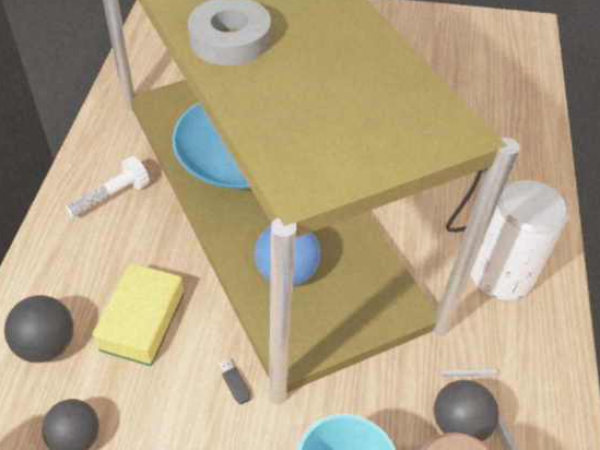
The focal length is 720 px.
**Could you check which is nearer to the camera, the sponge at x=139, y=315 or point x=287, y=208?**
point x=287, y=208

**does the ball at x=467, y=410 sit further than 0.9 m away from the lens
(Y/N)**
N

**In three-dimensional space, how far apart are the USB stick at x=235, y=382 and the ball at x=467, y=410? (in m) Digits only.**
0.21

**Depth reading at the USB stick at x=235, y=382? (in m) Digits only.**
0.69

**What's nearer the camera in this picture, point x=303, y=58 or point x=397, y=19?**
point x=303, y=58

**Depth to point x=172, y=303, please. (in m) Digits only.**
0.72

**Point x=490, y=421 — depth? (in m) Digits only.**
0.64

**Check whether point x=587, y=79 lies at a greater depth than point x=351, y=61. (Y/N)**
Y

